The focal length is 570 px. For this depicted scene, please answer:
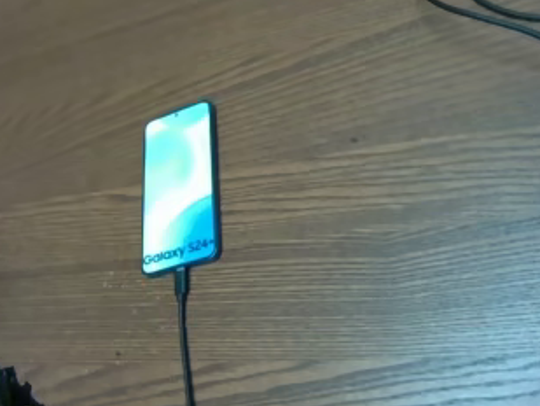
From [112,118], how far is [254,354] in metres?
0.30

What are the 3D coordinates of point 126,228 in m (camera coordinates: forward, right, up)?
(0.528, -0.130, -0.023)

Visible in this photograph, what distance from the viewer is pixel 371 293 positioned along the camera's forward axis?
0.40 m

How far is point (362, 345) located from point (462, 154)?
15.6 centimetres

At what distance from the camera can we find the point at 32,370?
515mm

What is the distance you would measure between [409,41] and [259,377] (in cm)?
29.5

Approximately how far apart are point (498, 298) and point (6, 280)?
1.508 ft

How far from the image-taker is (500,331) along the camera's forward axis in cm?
35.2

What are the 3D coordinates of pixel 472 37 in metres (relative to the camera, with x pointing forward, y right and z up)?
(0.442, 0.163, 0.132)

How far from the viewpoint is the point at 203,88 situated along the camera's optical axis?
554mm

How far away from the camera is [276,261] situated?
0.45 meters

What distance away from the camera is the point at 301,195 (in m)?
0.46

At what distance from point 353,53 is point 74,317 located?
34.0cm

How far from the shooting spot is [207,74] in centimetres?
55.9

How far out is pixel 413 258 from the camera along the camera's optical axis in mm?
397

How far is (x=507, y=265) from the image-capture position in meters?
0.37

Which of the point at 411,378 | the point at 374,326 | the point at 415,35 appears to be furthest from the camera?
the point at 415,35

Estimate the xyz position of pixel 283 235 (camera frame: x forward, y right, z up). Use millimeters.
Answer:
(451, 12, -25)

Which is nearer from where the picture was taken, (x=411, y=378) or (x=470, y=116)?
(x=411, y=378)

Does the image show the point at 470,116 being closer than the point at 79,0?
Yes

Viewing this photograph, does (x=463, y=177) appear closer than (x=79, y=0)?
Yes

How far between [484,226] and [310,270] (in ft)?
0.43

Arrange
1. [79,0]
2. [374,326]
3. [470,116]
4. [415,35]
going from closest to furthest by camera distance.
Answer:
[374,326] → [470,116] → [415,35] → [79,0]
